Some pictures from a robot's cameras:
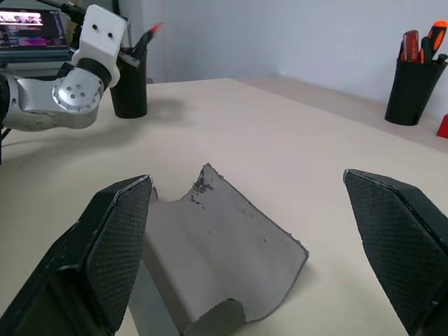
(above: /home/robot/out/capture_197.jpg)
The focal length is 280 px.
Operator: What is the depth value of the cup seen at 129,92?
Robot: 19.2 in.
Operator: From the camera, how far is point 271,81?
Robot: 32.7 in.
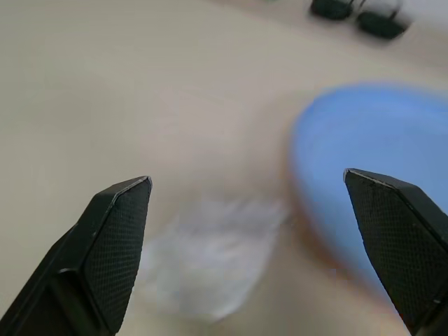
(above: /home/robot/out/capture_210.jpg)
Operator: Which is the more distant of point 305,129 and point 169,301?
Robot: Point 305,129.
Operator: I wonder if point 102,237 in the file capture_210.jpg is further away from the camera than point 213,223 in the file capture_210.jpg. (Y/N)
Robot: N.
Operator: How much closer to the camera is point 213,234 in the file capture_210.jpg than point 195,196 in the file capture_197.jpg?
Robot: 5.3 in.
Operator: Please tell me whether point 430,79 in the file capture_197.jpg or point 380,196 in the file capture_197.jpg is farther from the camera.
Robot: Point 430,79 in the file capture_197.jpg.
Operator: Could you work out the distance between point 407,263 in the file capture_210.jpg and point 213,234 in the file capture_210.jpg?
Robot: 3.8 in.
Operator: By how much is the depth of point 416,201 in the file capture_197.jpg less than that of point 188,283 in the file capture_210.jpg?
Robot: 2.5 in.
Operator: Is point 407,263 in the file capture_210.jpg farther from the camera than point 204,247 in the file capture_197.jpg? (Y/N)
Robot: N.
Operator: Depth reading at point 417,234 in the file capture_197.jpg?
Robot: 2.5 in.
